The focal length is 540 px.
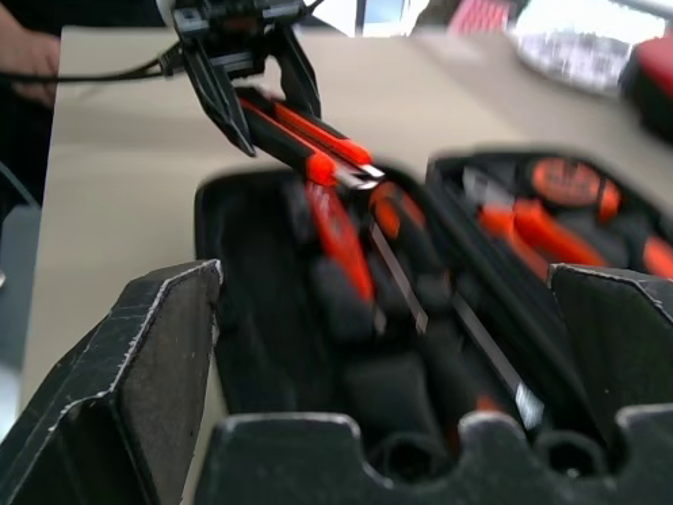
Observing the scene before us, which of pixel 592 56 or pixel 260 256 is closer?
pixel 260 256

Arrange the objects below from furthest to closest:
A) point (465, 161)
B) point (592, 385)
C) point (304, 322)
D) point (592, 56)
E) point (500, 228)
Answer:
point (592, 56) > point (465, 161) > point (500, 228) > point (304, 322) > point (592, 385)

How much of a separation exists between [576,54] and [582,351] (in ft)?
2.313

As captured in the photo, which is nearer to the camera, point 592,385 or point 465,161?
point 592,385

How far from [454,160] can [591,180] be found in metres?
0.094

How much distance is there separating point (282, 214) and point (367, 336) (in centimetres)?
10.6

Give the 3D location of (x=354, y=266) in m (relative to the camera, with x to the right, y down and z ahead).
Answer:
(0.009, 0.006, 0.271)

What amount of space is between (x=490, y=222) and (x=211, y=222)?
0.519 feet

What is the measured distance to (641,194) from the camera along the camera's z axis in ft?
1.142

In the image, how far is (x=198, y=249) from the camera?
0.264 metres

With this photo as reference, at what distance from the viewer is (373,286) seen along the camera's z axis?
0.264 meters

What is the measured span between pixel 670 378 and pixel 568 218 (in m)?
0.284

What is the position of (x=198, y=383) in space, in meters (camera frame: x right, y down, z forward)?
(-0.022, 0.021, 0.086)

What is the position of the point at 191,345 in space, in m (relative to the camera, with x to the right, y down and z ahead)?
(-0.022, 0.014, 0.084)

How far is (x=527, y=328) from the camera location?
24.4cm

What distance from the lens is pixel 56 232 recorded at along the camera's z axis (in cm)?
31.1

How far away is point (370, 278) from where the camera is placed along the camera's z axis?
0.269 meters

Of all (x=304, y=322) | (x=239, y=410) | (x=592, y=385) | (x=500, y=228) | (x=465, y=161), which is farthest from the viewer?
(x=465, y=161)

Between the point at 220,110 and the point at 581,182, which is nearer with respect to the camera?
the point at 220,110

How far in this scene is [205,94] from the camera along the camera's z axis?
0.267 meters

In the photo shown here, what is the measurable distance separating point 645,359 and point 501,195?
0.283 metres

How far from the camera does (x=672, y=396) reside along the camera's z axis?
0.213 ft

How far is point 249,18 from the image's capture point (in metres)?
0.277
